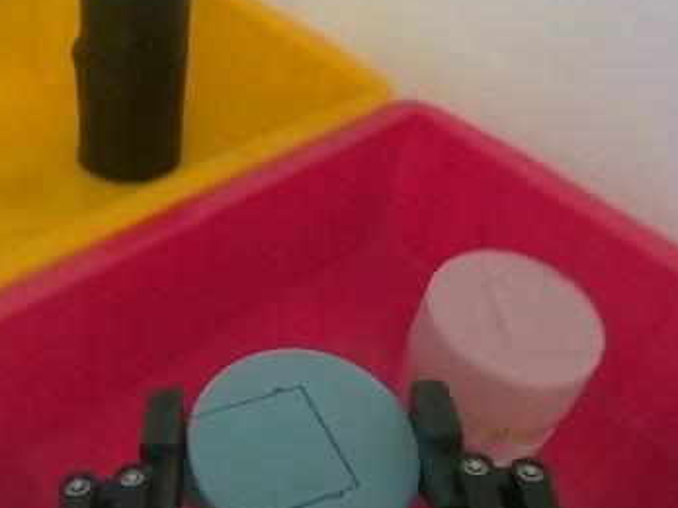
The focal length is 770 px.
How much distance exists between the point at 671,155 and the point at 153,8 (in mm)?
207

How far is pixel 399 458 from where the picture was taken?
0.522 feet

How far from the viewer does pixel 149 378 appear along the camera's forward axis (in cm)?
26.3

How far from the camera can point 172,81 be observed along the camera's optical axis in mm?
315

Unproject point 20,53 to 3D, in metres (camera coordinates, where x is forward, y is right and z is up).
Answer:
(0.348, -0.150, 0.095)

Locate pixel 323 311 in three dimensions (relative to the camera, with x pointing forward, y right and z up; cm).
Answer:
(29.8, -0.7, -2.2)

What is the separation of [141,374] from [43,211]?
0.096 metres

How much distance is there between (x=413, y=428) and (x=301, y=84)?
0.215 meters

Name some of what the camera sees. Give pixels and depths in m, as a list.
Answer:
- grey-blue capped jar (290, 458): 0.157 m

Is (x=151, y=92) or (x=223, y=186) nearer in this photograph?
(x=223, y=186)

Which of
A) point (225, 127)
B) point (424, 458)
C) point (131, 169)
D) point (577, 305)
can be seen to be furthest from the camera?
point (225, 127)

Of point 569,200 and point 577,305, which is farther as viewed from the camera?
point 569,200

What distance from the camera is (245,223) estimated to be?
262 mm

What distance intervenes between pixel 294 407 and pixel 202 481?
0.99 inches

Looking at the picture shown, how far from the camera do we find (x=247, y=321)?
0.289 m

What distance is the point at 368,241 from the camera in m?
0.328

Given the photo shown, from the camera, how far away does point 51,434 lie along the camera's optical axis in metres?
0.239

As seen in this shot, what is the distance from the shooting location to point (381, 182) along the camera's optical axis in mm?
314
